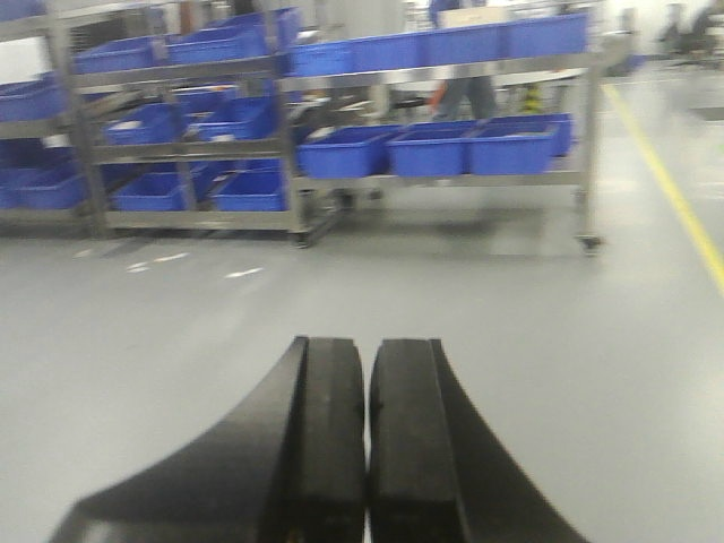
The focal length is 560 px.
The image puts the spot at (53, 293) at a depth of 271 cm.
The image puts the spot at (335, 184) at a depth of 266 cm.
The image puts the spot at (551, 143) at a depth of 228 cm.
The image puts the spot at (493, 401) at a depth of 160 cm.
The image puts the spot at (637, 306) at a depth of 202 cm.
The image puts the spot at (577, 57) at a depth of 219 cm.
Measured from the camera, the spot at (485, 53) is 234 cm away.
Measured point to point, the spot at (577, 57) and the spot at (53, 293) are 255 cm apart.
